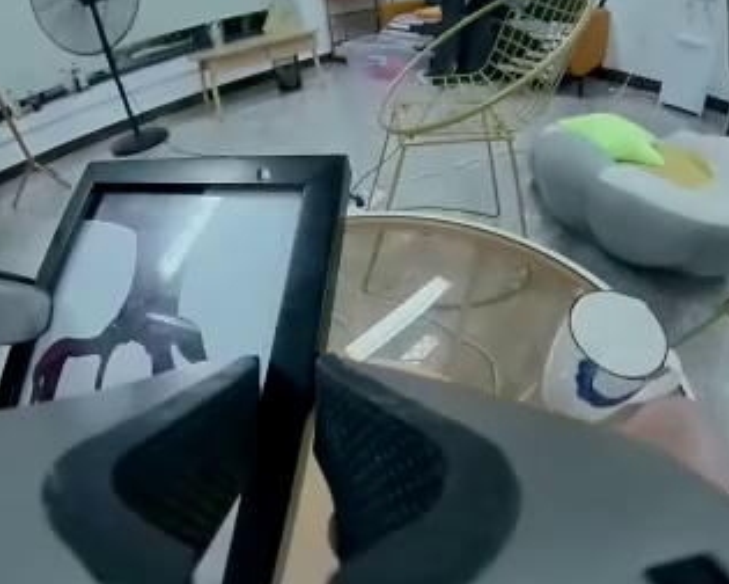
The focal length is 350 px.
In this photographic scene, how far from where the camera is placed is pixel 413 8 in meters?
2.29

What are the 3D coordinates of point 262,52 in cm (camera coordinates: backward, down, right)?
(-172.6, -144.8, -59.0)

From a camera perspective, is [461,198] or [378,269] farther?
[461,198]

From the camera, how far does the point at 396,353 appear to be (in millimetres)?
567

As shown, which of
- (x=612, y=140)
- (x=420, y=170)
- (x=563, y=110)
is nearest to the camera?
(x=612, y=140)

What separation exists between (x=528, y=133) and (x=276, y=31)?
2.21 m

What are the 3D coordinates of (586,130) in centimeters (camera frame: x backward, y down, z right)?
(-103.3, -48.6, 77.4)

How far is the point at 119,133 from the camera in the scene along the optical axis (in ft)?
6.29

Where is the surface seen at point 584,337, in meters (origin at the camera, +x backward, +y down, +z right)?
(-0.230, 0.036, 0.146)

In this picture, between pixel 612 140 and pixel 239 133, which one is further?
pixel 239 133

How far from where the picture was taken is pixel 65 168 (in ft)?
5.25

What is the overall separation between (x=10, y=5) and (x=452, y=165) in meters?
2.86

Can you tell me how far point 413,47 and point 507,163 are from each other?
50.86 inches

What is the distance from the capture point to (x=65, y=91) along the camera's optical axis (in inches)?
61.66

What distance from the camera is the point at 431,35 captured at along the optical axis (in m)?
2.10

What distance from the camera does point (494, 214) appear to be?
1143mm

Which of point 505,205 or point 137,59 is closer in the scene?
point 505,205

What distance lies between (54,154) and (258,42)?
5.408 feet

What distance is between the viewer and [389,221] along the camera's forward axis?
1.540ft

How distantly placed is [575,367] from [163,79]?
2.77m

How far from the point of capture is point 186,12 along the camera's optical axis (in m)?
1.82

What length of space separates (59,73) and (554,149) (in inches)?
112.40

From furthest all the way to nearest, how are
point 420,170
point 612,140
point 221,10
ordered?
1. point 221,10
2. point 420,170
3. point 612,140
